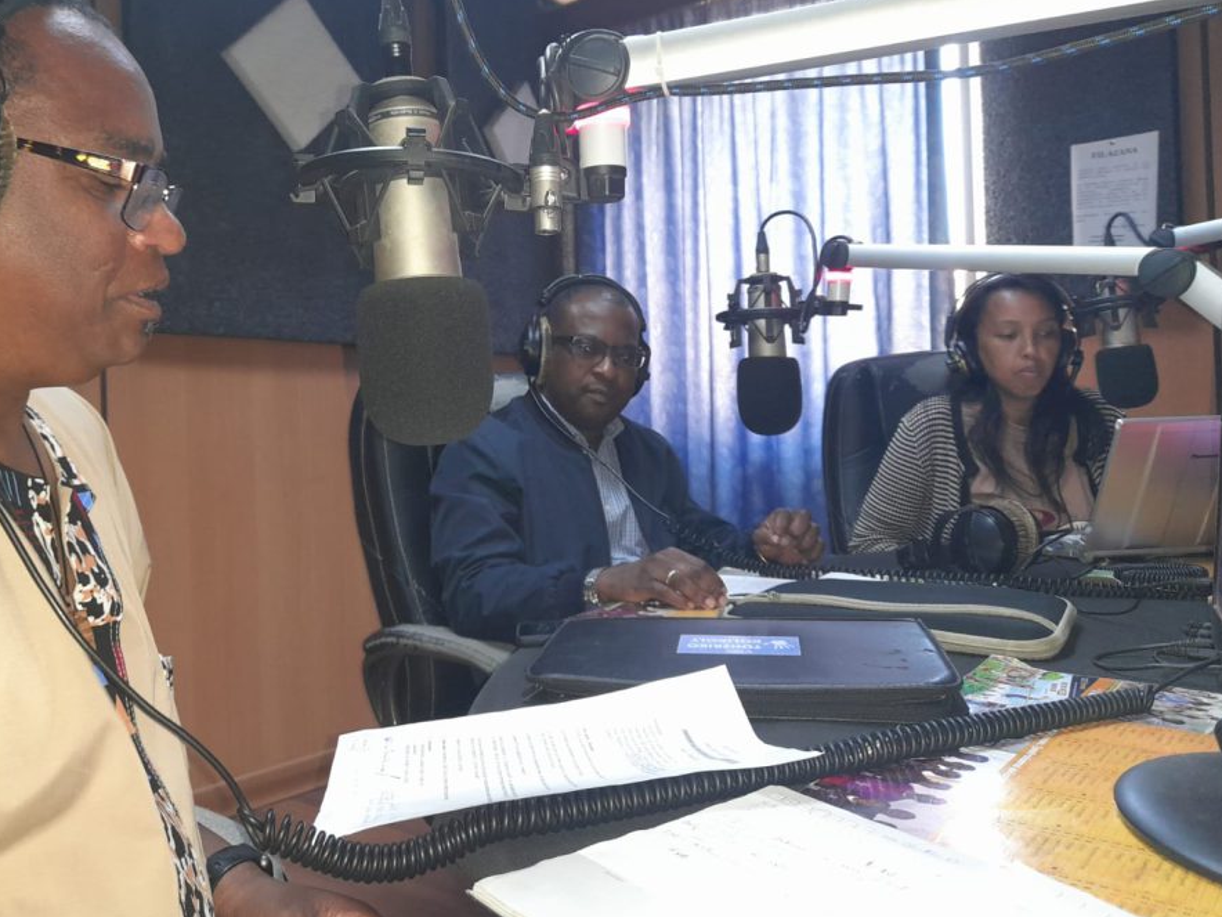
Input: At what distance from the camera does the eyeglasses seen at 122,170 appear? Use a full sentence.
Output: The eyeglasses seen at 122,170 is at a depth of 79.4 centimetres.
Input: Taking 100 centimetres as the threshold, is the black foam windscreen seen at 425,357 beyond it from the camera?
Output: Nope
Input: The surface at 1123,468 farther than the surface at 11,267 by? Use a full sentence.
Output: The range offset of the surface at 1123,468 beyond the surface at 11,267 is 37.2 centimetres.
Input: Please compute the straight-line distance between the black foam windscreen seen at 425,357 and the eyeglasses seen at 122,170. Use a full sentence.
Output: From the black foam windscreen seen at 425,357 to the eyeglasses seen at 122,170 it is 24.0 centimetres.
Input: Estimate the camera's range to the printed script page seen at 541,753. Use a full sentence.
Output: The depth of the printed script page seen at 541,753 is 67.8 centimetres.
